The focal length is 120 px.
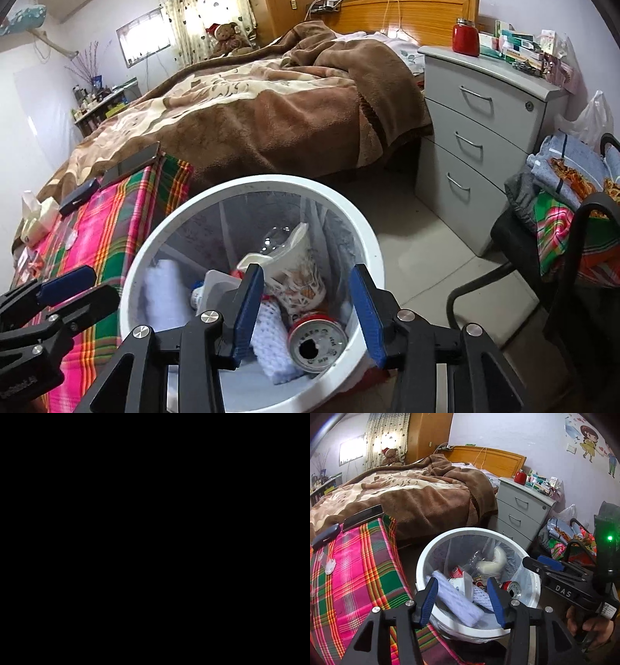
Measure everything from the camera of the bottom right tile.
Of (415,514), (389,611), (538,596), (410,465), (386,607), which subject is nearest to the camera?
(389,611)

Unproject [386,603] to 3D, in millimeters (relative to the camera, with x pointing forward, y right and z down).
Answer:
(140, -118, 83)

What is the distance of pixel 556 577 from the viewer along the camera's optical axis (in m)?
0.098

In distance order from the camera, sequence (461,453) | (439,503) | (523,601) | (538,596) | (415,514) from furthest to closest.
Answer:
(461,453) > (439,503) > (415,514) > (523,601) > (538,596)

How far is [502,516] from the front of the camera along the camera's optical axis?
810 millimetres

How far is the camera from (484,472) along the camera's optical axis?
0.823 m

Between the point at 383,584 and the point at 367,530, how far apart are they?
18.2 cm

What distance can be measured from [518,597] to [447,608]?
0.510 ft

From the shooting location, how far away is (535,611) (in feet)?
0.220

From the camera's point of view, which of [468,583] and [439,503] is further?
[439,503]

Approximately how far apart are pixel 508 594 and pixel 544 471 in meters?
1.181

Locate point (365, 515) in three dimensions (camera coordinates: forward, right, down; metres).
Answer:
(0.274, -0.312, -0.109)

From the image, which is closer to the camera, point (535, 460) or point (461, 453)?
point (535, 460)

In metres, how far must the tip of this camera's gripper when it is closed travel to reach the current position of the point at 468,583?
0.114

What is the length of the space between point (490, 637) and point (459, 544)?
0.716ft

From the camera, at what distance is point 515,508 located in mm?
706

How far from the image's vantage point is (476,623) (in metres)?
0.163

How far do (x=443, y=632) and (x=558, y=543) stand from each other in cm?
49.8

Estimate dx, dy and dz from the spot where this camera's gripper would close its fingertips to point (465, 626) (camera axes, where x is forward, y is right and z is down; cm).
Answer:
(0.4, 0.2, 6.8)

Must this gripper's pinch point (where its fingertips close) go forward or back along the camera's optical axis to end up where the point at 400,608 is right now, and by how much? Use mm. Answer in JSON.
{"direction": "back", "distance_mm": 64}

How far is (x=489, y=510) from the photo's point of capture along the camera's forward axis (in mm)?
794

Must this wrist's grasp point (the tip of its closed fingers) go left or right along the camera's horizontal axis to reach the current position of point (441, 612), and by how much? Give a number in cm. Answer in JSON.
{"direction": "left", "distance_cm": 3.0}

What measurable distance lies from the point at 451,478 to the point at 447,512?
0.364 metres

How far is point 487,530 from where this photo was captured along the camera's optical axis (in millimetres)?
292

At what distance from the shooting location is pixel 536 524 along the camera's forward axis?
634 millimetres

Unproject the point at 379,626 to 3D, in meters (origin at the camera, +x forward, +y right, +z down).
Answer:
(0.049, -0.053, 0.049)

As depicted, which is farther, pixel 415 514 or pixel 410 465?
pixel 410 465
